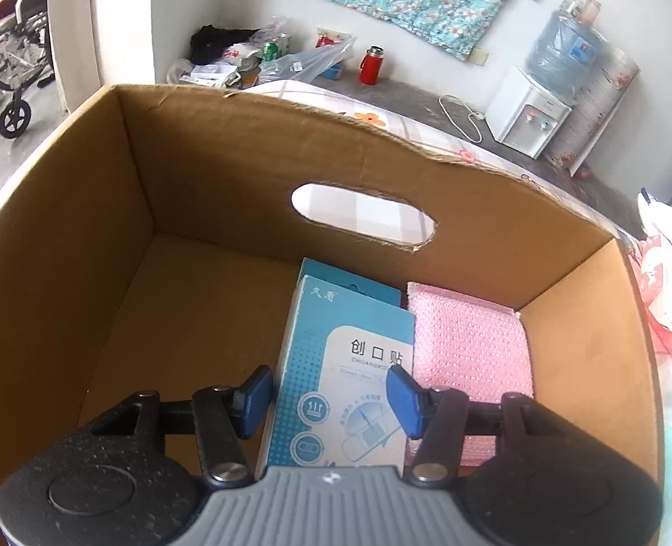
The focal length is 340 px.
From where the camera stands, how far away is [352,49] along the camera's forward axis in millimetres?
1314

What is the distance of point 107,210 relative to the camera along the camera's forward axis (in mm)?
130

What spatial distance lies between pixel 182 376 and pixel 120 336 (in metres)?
0.042

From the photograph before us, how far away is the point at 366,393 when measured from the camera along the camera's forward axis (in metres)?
0.143

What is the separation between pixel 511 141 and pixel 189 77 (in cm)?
142.9

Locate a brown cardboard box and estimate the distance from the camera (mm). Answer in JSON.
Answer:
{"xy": [218, 174], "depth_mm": 151}

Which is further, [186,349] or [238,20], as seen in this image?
[238,20]

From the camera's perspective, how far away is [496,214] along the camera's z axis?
0.151m

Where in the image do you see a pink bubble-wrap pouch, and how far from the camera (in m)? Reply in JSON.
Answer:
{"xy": [469, 347], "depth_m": 0.180}

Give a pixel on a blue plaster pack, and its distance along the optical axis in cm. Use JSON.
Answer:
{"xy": [346, 370], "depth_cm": 14.5}

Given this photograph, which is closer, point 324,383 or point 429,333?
point 324,383

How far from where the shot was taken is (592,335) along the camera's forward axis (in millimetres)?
146

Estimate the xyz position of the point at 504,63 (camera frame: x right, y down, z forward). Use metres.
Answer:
(0.792, -0.998, 1.224)

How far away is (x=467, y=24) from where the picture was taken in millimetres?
1108

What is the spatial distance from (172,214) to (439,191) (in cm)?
14.4

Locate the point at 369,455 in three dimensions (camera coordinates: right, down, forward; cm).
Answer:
(1.5, 7.7, 12.9)

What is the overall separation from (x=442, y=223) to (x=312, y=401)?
104 millimetres

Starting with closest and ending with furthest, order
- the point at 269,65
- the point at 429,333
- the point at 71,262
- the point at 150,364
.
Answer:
the point at 71,262
the point at 150,364
the point at 429,333
the point at 269,65

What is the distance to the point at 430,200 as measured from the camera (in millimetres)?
151

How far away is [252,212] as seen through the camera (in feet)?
0.563
